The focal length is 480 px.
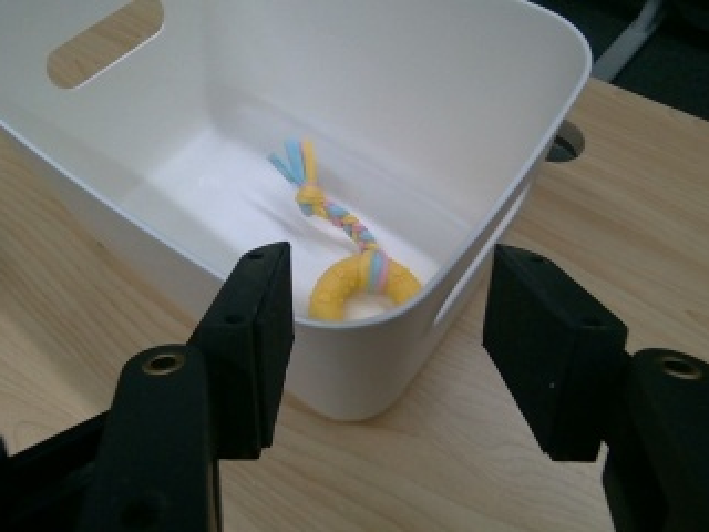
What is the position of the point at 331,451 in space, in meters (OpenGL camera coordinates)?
(-0.012, -0.099, -0.258)

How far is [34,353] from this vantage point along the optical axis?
0.962 feet

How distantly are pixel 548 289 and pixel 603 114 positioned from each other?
1.195 feet

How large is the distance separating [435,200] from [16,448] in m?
0.290

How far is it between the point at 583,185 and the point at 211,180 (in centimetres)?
27.0

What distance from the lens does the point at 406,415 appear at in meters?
0.266

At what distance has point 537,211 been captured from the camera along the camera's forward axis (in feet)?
1.102

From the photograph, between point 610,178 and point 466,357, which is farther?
point 610,178

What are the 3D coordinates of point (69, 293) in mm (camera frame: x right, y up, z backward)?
(-187, -18, -314)

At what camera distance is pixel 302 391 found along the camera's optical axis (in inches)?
9.09

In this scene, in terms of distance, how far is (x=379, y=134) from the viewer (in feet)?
1.083

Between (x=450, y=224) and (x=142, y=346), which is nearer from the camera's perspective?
(x=142, y=346)

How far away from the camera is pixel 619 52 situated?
1314 millimetres

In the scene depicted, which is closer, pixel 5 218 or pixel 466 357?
pixel 466 357

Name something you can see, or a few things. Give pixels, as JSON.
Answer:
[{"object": "braided rope toy", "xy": [355, 260]}]

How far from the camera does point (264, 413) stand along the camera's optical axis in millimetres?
79

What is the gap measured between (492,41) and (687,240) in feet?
0.658

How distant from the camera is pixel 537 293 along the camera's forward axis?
0.083 meters
